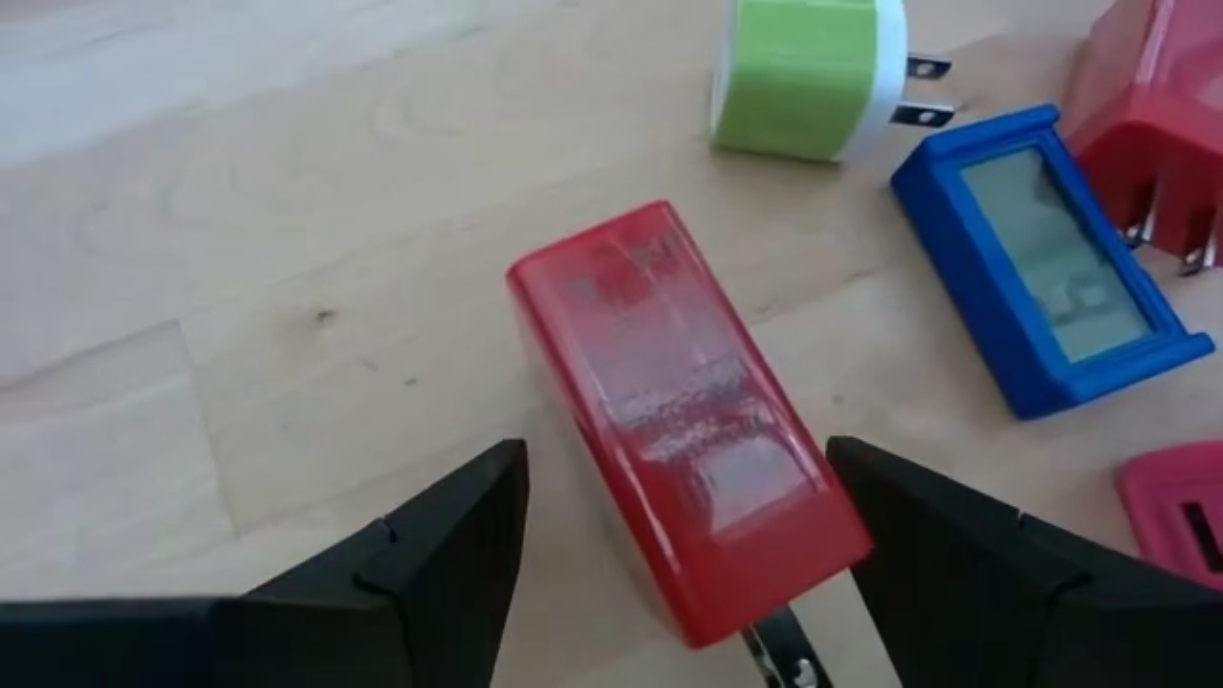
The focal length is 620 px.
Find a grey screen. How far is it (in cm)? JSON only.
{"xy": [1042, 251], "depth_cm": 13.0}
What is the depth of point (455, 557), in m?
0.072
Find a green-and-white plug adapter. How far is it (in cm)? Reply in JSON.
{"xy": [803, 75], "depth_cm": 12.1}
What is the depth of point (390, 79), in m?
0.146
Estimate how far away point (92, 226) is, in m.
0.130
